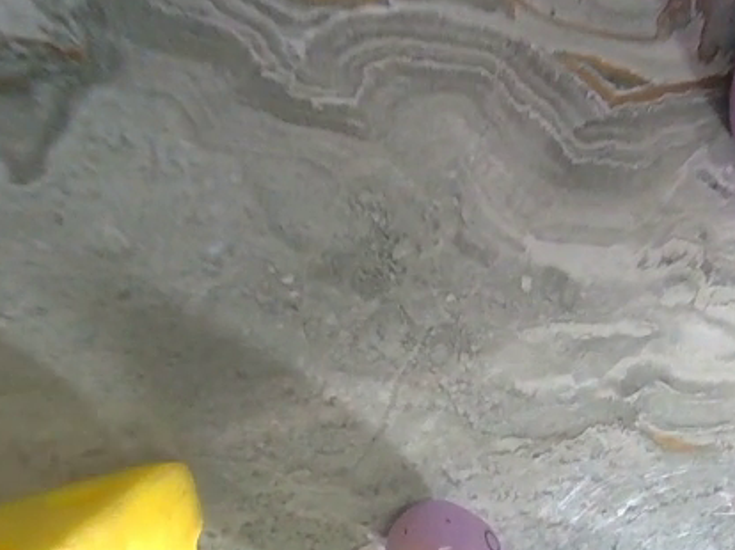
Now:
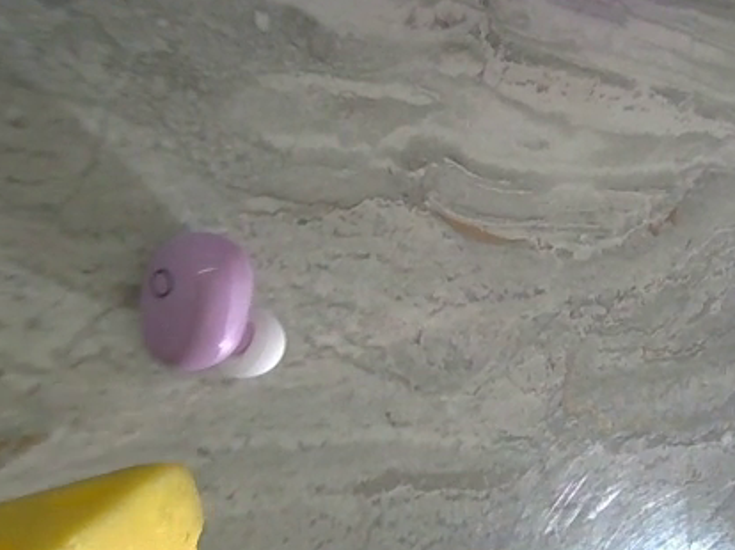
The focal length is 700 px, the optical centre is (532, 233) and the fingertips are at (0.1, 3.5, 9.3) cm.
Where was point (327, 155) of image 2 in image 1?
[563, 393]
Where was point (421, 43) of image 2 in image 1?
[649, 281]
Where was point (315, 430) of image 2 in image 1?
out of view
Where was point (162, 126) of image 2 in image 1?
[438, 388]
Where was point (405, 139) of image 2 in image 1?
[626, 368]
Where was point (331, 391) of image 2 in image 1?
out of view
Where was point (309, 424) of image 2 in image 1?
out of view
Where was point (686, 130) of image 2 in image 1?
out of view
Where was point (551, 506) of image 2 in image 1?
out of view
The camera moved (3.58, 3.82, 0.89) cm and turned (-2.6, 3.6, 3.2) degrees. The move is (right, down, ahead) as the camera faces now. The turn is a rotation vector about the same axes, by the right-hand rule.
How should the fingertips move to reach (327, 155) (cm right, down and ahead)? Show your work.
In image 1: (563, 393)
Lens distortion: small
Without the rotation = (563, 393) rotated by (2.6, -3.6, -3.2) degrees = (527, 359)
Shift in y = 359 - 155 = 204 px
Pixels from centre = 359 - 233 = 126 px
Depth = (focal length * move down - pixels from centre * move ahead) / shift = (700 * 3.82 - 126 * 0.89) / 204 = (2674 - 112.14) / 204 = 2561.86 / 204 = 12.6 cm
Right of the camera = (x - centre x) * depth / focal length = (327 - 532) * 12.6 / 700 = -3.7 cm
Down from the camera = (y - centre y) * depth / focal length = (155 - 233) * 12.6 / 700 = -1.4 cm
From the fingertips = (right, down, depth) - fingertips = (-3.7, -1.4, 12.6) - (0.1, 3.5, 9.3) = (-3.8, -4.9, 3.3) cm
Between the fingers? no
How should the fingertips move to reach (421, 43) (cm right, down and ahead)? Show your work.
In image 1: (649, 281)
Lens distortion: small
Without the rotation = (649, 281) rotated by (2.6, -3.6, -3.2) degrees = (606, 244)
Shift in y = 244 - 43 = 201 px
Pixels from centre = 244 - 233 = 11 px
Depth = (focal length * move down - pixels from centre * move ahead) / shift = (700 * 3.82 - 11 * 0.89) / 201 = (2674 - 9.79) / 201 = 2664.21 / 201 = 13.3 cm
Right of the camera = (x - centre x) * depth / focal length = (421 - 532) * 13.3 / 700 = -2.1 cm
Down from the camera = (y - centre y) * depth / focal length = (43 - 233) * 13.3 / 700 = -3.6 cm
From the fingertips = (right, down, depth) - fingertips = (-2.1, -3.6, 13.3) - (0.1, 3.5, 9.3) = (-2.2, -7.1, 4.0) cm
Between the fingers? no
